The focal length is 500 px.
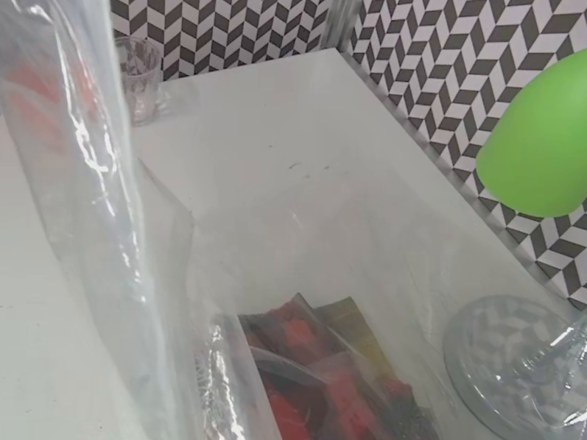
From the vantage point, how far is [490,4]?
0.628m

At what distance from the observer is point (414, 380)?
0.518 meters

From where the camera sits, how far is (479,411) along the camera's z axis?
20.20 inches

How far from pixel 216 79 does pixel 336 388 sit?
17.35 inches

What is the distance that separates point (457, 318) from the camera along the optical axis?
1.894 feet

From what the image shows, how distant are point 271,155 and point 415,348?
0.272 metres

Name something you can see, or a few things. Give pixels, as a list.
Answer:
- small clear glass [138, 86]
- film [339, 433]

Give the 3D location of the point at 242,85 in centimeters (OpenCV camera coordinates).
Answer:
(-7.7, -18.0, 72.8)

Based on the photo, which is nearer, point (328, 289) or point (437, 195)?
point (328, 289)

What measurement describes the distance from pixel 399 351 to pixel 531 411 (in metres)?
0.121

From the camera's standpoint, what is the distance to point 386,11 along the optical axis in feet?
2.458

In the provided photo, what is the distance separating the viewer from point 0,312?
1.360ft

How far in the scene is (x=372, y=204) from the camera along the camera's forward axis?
25.95 inches

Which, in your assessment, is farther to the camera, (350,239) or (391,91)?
(391,91)

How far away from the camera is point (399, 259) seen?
0.614 metres

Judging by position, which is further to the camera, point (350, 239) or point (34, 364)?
point (350, 239)

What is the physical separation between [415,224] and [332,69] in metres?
0.282

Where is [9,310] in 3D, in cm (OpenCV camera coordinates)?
(-26.6, 8.2, 41.8)
